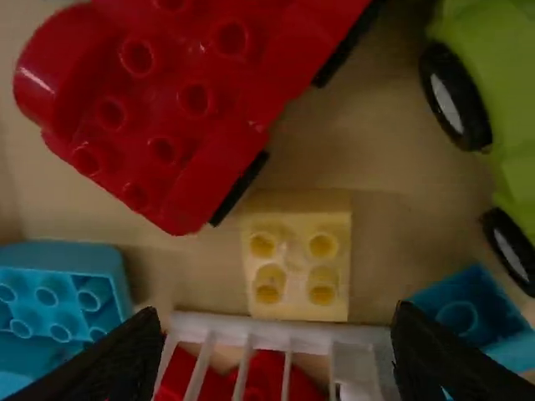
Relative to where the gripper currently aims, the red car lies 2.0 cm left and 5.9 cm up.
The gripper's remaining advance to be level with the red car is 1.0 cm.
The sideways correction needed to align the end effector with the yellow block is 0.6 cm right.
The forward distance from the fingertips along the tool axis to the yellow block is 0.7 cm.
